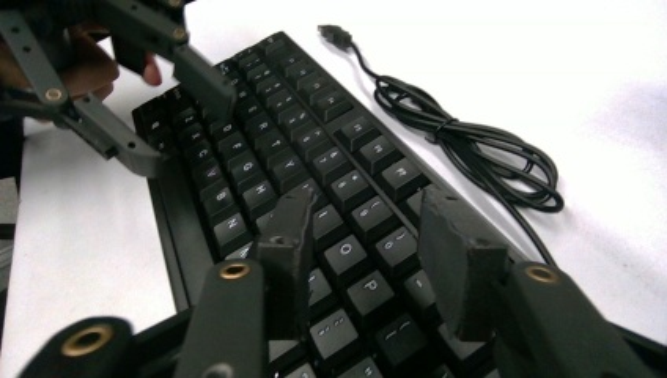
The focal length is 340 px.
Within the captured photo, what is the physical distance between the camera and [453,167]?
0.177m

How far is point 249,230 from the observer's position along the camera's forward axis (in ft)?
0.526

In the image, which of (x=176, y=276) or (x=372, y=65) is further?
(x=372, y=65)

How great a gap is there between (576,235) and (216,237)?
15.8 centimetres

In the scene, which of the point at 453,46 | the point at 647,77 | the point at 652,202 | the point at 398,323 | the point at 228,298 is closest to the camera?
the point at 228,298

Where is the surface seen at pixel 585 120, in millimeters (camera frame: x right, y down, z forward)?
(133, -36, 179)

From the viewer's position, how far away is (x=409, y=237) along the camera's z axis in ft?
0.445

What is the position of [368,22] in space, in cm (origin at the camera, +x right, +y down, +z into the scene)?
(2.9, -13.6, 28.0)

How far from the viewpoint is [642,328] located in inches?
4.71

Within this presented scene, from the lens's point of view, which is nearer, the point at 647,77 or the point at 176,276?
the point at 176,276

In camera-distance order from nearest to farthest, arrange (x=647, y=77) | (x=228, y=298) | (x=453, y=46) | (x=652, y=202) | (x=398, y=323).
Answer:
(x=228, y=298) < (x=398, y=323) < (x=652, y=202) < (x=647, y=77) < (x=453, y=46)

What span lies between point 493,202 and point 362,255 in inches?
2.77

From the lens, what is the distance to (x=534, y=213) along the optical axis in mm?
154

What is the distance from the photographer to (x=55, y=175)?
244 millimetres

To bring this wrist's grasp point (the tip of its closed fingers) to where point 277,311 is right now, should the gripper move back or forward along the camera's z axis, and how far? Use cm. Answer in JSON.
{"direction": "back", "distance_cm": 4.0}

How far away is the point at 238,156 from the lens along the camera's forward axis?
18.8cm

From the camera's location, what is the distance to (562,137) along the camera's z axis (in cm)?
17.5

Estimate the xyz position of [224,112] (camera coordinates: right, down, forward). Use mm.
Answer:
(-60, -42, 189)

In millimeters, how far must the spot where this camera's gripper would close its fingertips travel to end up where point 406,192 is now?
45

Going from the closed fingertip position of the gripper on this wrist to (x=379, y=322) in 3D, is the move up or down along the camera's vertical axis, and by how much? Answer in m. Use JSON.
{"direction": "down", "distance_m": 0.041}

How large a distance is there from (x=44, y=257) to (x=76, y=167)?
2.87 inches

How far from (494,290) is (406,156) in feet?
0.332

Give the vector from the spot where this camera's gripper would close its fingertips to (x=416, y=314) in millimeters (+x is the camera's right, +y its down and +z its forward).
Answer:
(21, 38, 9)

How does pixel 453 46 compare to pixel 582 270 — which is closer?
pixel 582 270

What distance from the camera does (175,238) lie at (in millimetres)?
167

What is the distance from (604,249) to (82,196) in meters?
0.290

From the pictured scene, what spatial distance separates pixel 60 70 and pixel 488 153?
0.776ft
